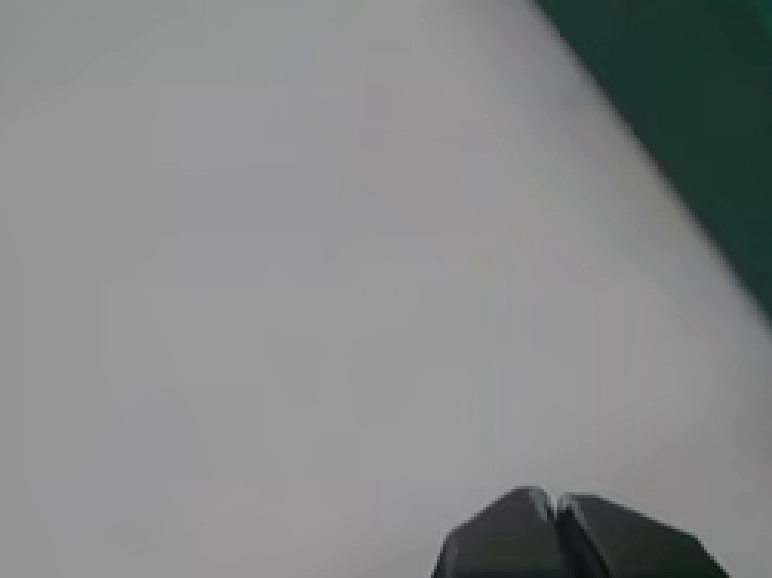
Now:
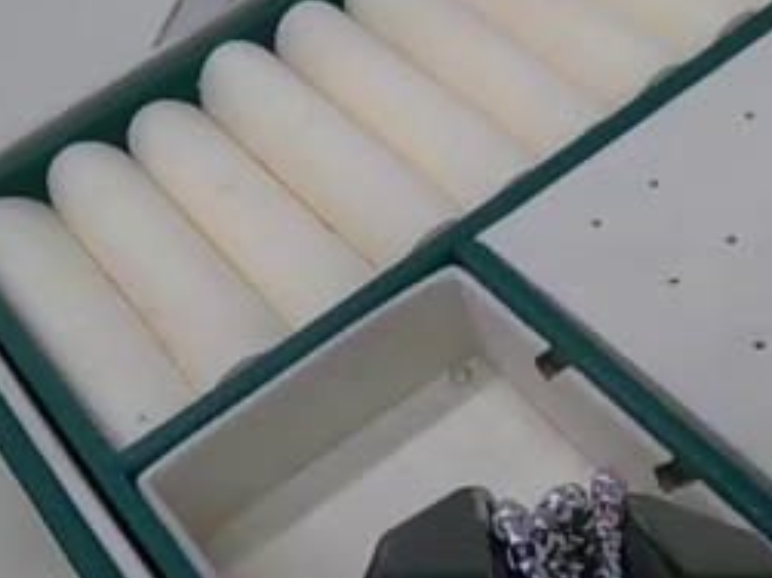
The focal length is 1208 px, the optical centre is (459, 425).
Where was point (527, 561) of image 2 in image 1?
on the gripper
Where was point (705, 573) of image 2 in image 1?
on the gripper
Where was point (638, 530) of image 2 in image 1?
on the gripper
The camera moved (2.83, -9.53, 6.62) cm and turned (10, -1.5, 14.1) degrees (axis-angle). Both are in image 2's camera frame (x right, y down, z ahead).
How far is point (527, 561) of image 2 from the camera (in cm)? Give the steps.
In image 1: it moves with the camera, so can't triangulate
Depth ~ 8.8 cm
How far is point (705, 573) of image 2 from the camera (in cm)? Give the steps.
In image 1: it moves with the camera, so can't triangulate
Depth ~ 7.8 cm
